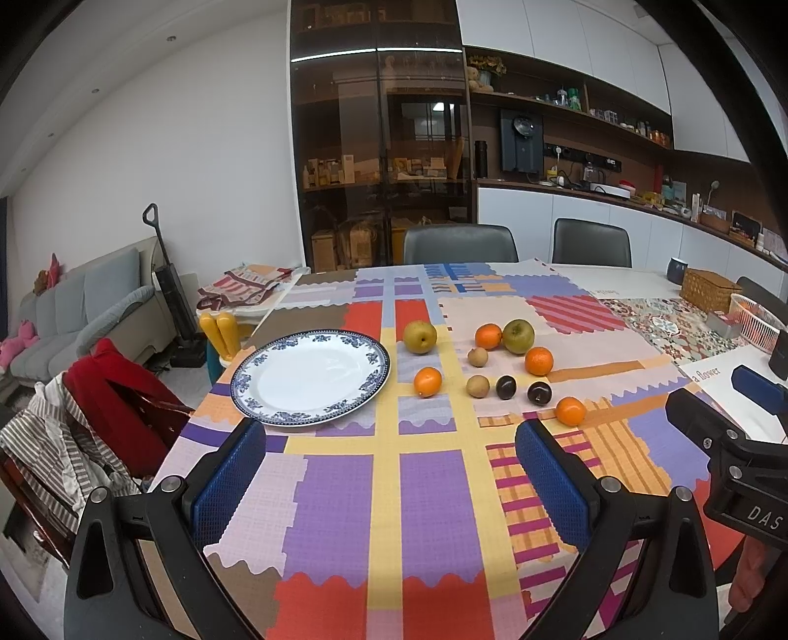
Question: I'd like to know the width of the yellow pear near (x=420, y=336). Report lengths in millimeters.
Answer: Around 49mm.

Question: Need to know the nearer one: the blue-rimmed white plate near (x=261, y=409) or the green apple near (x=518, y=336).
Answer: The blue-rimmed white plate.

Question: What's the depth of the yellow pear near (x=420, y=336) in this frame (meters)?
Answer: Around 0.419m.

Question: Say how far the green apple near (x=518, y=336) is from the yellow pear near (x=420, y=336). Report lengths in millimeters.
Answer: Around 140mm.

